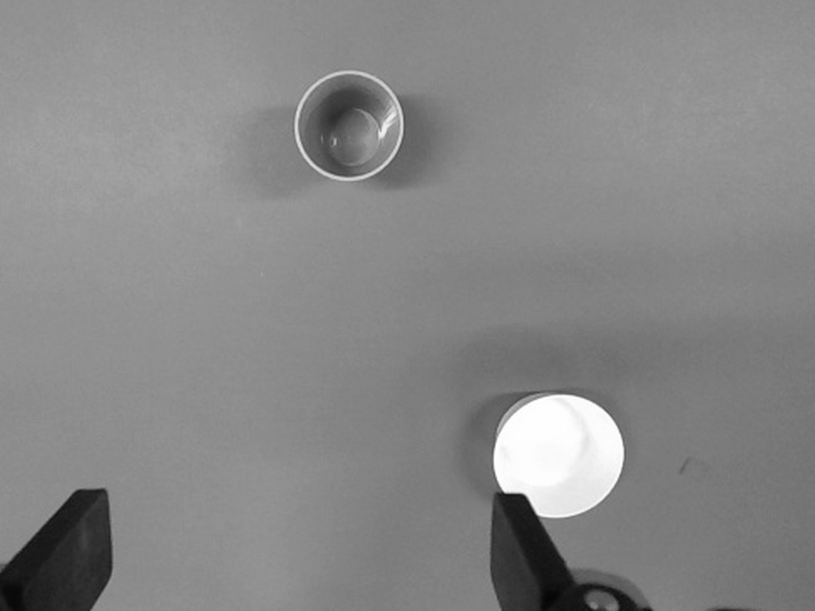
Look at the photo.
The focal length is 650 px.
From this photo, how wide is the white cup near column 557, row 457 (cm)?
Approx. 12.1 cm.
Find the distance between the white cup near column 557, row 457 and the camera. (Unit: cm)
Approx. 63.2 cm.
